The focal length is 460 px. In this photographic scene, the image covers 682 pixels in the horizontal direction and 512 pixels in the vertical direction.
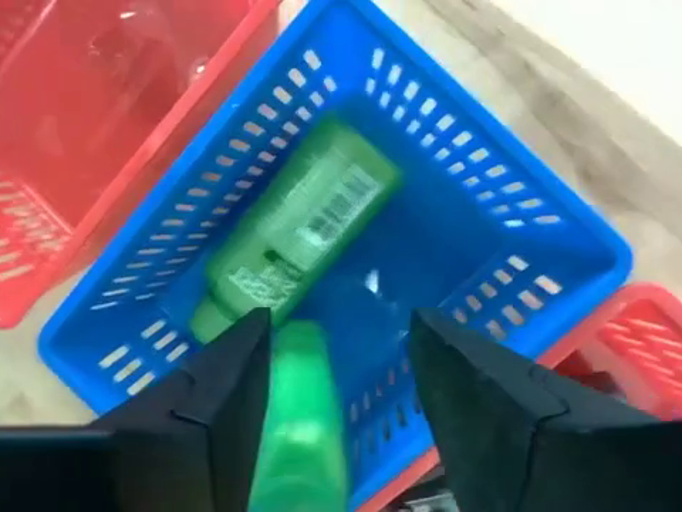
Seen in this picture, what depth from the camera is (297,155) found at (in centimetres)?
16.1

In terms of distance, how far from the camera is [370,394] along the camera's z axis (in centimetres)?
18.2

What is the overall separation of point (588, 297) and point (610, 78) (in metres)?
0.093

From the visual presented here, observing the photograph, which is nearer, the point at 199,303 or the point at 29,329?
the point at 199,303

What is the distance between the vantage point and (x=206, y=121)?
0.133m

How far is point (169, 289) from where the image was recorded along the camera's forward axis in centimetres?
19.8

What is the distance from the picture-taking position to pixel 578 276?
0.453 feet

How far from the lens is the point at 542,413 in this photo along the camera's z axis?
0.204 feet

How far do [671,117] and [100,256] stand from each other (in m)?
0.205

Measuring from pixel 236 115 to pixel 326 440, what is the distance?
0.092 m

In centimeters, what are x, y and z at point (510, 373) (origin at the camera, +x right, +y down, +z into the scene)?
(2.6, 1.8, 7.3)

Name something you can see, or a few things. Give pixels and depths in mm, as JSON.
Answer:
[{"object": "blue basket", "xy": [522, 214], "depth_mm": 155}]

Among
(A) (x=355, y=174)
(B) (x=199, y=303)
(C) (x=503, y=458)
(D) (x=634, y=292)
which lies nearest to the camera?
(C) (x=503, y=458)

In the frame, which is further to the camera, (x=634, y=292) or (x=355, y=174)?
(x=355, y=174)

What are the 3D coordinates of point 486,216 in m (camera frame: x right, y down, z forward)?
(0.054, -0.015, 0.178)

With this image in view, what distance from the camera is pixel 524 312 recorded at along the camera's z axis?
0.147 metres

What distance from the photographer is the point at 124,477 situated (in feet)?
0.119

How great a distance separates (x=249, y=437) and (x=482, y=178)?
11.4 centimetres
